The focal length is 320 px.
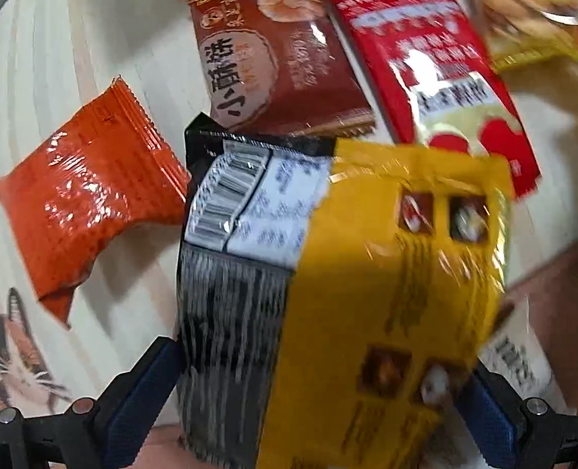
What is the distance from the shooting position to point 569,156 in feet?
0.34

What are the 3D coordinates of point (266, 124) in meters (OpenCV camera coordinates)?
(-0.010, -0.049, 0.134)

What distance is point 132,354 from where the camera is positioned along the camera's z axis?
0.17 m

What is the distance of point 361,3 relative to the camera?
118 millimetres

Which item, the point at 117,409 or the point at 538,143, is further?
the point at 538,143

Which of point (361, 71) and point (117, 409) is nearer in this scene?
point (117, 409)

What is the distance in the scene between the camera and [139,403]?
8.1 cm

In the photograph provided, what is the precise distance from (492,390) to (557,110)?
13.4 cm

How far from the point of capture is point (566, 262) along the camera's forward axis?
0.11 m

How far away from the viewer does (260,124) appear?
13.5 centimetres

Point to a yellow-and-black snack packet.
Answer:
(337,310)

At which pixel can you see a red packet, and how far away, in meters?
(423, 54), 0.116 meters

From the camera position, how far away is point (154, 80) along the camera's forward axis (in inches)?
5.92

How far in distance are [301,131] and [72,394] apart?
260 mm

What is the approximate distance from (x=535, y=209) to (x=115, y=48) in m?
0.26

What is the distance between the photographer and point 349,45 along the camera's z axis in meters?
0.13

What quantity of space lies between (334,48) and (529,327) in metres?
0.16

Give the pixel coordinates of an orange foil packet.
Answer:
(91, 202)

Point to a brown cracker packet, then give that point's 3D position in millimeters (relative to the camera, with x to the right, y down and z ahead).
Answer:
[280,59], at (-5, -80, 128)

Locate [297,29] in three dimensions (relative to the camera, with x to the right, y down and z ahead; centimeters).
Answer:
(0.3, -9.7, 12.5)

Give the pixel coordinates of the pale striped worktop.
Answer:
[50,54]

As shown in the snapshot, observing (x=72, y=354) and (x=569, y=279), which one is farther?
(x=72, y=354)
